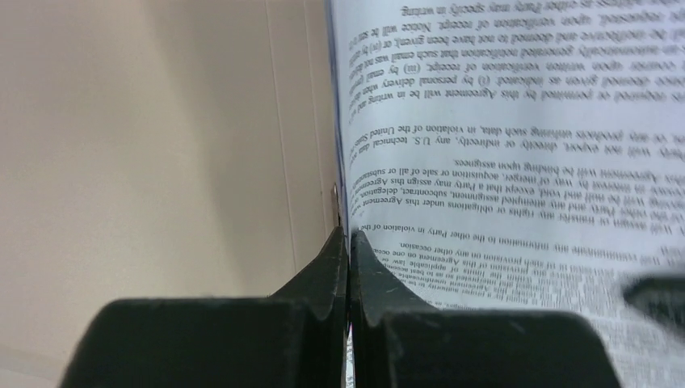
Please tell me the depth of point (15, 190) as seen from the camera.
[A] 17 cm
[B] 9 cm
A
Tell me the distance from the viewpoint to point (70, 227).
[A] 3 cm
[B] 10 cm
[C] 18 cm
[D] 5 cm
C
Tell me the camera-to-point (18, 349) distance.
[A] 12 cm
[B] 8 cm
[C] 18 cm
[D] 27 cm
C
